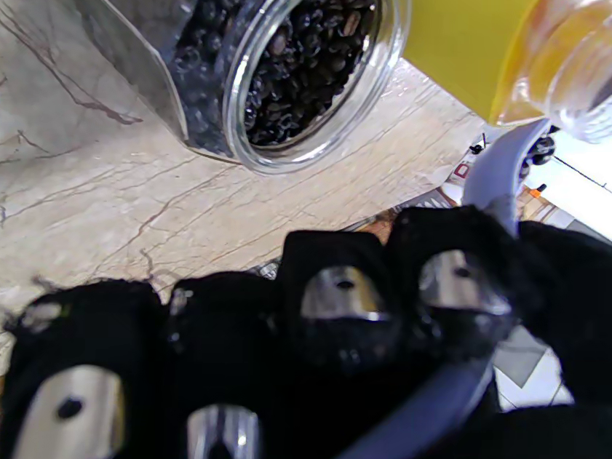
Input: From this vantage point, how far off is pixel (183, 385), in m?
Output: I'd estimate 0.073 m.
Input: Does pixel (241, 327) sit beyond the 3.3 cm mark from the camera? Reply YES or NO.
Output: YES
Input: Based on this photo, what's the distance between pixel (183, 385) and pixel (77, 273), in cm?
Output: I'd say 32.7 cm.
